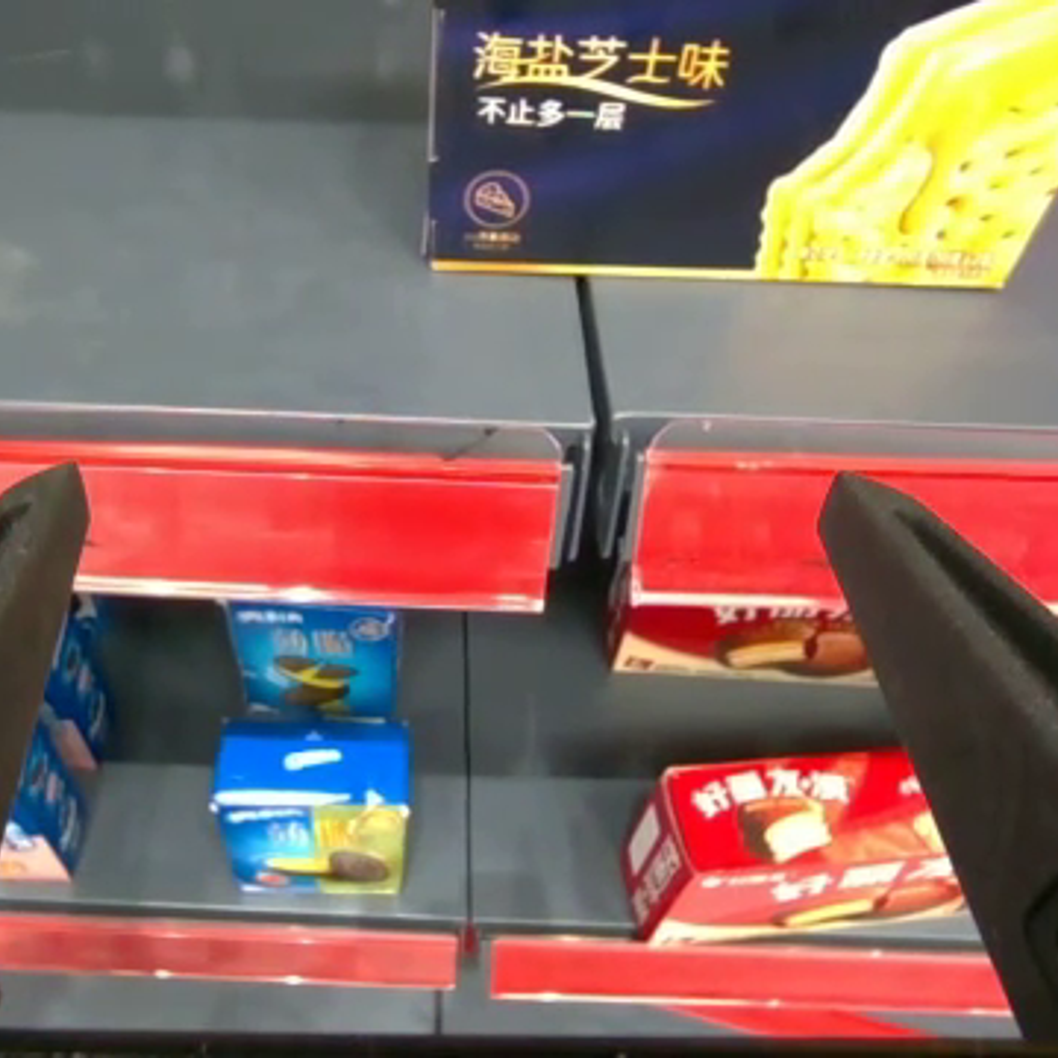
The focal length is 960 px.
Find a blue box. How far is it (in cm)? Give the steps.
Location: (310, 777)
Edge pixels: (212, 805), (406, 809)
Size in the image = sqrt((406 - 212)**2 + (809 - 805)**2) = 194 px
Real size ~ 9.6 cm
Depth = focal length * real size / size in the image = 960 * 9.6 / 194 = 47.5 cm
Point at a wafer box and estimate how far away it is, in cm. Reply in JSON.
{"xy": [818, 142], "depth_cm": 23.6}
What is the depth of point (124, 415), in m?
0.234
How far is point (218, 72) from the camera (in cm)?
34.1
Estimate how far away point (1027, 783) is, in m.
0.084
